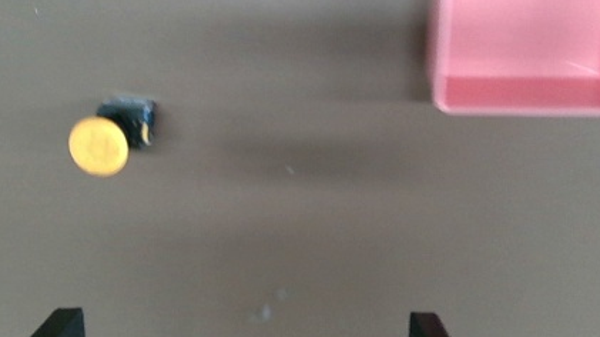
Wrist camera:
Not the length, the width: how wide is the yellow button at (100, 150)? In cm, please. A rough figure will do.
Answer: approximately 4 cm
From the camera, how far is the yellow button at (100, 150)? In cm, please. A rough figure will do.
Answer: approximately 36 cm
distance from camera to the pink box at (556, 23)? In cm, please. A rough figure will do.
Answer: approximately 40 cm
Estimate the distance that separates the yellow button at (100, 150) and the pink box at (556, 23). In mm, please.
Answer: approximately 335 mm
